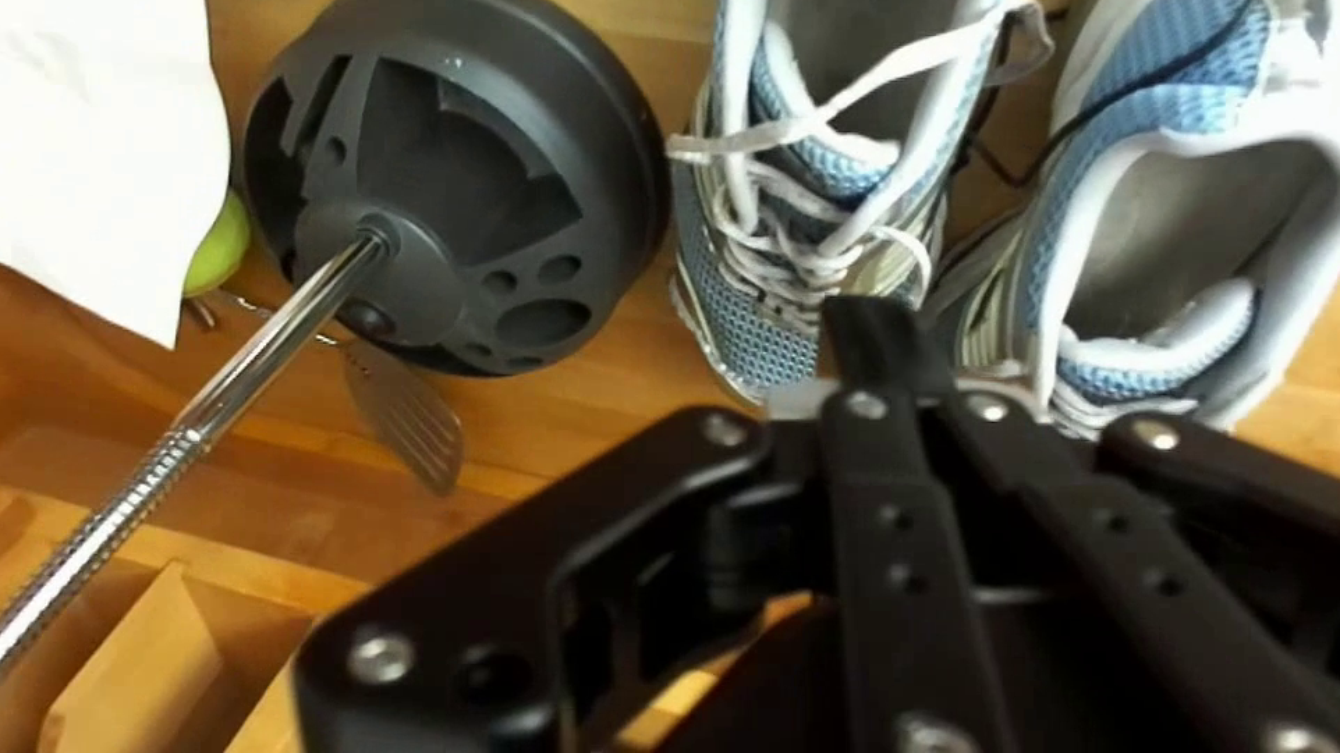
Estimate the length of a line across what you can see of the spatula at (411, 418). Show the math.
True span ~ 9.7 cm
Edges: (337, 344), (461, 468)
Apparent span = sqrt((461 - 337)**2 + (468 - 344)**2) = 175 px
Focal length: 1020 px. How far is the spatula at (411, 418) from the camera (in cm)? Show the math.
Distance from the camera = focal length * true span / apparent span = 1020 * 9.7 / 175 = 56.5 cm
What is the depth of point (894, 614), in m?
0.08
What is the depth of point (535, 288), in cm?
37.8
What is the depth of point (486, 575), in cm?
9.6
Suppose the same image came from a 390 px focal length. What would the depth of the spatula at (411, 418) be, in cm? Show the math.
Distance from the camera = focal length * true span / apparent span = 390 * 9.7 / 175 = 21.6 cm
